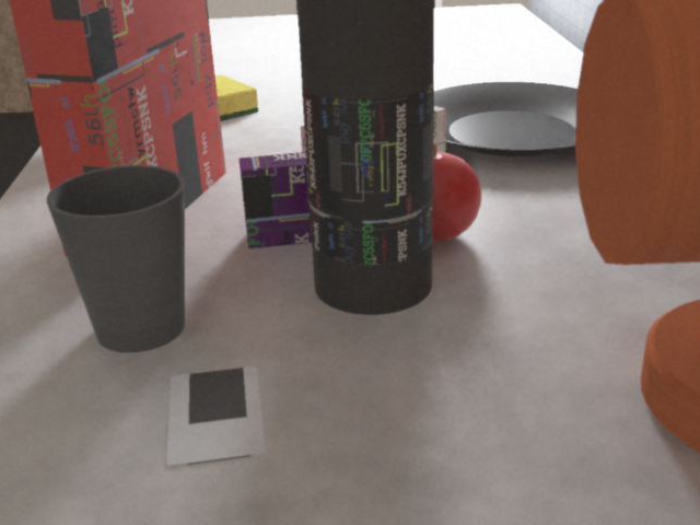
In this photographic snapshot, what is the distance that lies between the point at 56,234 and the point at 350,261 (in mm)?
298

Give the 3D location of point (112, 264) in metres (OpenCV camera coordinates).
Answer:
(-0.146, 0.001, 0.522)

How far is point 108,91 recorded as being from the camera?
630 millimetres

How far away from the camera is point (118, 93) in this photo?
643 mm

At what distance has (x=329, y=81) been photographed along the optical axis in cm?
52.4

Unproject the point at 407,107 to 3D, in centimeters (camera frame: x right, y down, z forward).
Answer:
(3.6, -9.7, 53.2)

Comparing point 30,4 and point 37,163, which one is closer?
point 30,4

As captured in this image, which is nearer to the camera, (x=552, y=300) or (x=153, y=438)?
(x=153, y=438)

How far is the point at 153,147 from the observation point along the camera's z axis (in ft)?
2.30

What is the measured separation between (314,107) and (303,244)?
6.98 inches

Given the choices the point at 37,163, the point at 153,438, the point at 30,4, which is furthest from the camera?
the point at 37,163

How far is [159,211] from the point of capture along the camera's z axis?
0.52m

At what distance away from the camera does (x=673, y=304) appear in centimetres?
59.1

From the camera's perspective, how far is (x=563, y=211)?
0.74 metres

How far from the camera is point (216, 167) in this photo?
82.1cm

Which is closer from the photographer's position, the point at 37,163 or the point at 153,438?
the point at 153,438

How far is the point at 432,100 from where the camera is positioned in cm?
55.3

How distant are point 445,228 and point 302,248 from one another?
0.389ft

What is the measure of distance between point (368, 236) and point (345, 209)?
0.079 feet

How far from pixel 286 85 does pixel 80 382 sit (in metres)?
0.67

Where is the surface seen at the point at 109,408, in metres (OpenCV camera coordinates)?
(-0.144, 0.088, 0.509)

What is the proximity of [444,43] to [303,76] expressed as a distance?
802 mm

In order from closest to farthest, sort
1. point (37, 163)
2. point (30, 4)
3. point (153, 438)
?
point (153, 438) < point (30, 4) < point (37, 163)
